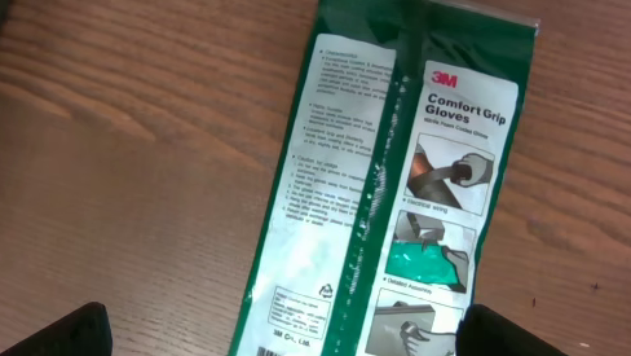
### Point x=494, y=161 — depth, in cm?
26.2 cm

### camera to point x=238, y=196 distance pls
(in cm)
26.5 cm

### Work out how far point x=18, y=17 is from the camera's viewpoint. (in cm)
26.8 cm

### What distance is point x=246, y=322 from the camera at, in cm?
25.2 cm

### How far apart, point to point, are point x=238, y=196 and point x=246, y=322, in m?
0.078 m

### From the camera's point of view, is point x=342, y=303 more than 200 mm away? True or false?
True

